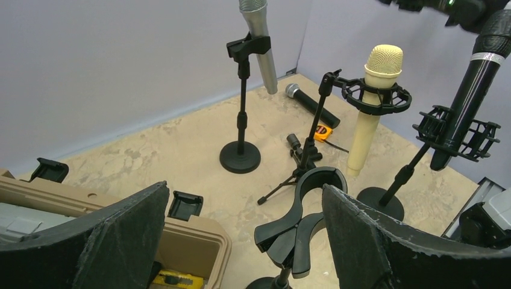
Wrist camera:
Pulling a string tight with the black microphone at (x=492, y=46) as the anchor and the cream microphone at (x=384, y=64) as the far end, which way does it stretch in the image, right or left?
left
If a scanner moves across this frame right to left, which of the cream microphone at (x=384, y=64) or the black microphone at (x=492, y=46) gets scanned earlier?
the black microphone
